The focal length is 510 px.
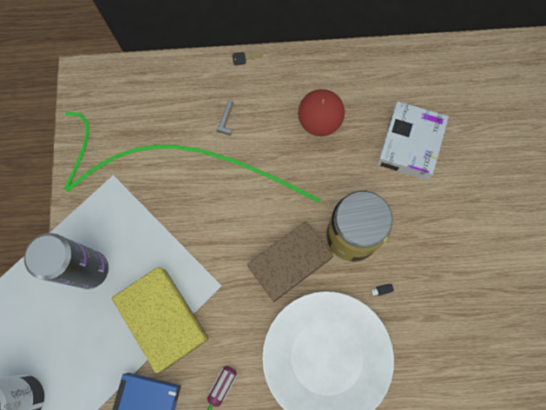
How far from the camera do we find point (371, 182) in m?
0.72

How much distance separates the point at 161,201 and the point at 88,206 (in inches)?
4.06

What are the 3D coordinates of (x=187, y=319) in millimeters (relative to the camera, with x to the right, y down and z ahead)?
(-108, 145, 651)

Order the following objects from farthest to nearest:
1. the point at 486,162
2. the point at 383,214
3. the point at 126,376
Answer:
the point at 486,162 → the point at 126,376 → the point at 383,214

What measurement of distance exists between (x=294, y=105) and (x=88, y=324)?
1.373 ft

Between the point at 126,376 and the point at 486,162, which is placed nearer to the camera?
the point at 126,376

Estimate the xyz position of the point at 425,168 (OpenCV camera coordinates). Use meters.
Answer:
(0.208, -0.049, 0.695)

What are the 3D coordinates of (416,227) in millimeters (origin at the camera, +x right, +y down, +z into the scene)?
(197, 30, 706)

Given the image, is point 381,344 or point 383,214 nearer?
point 383,214

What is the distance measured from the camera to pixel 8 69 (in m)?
1.48

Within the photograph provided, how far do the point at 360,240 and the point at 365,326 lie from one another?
0.14m

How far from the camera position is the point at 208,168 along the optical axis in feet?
2.41

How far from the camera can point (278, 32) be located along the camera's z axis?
1.12m

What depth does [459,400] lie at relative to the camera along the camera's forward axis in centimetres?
65.0

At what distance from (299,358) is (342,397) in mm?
72

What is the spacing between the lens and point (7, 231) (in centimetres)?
136.1

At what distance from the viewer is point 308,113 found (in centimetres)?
69.3

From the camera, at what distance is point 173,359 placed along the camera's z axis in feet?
2.10

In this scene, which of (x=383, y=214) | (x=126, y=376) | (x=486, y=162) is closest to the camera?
(x=383, y=214)

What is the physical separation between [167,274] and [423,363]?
1.160ft

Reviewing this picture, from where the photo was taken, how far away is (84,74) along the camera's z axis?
30.63 inches

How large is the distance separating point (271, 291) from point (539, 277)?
14.18 inches
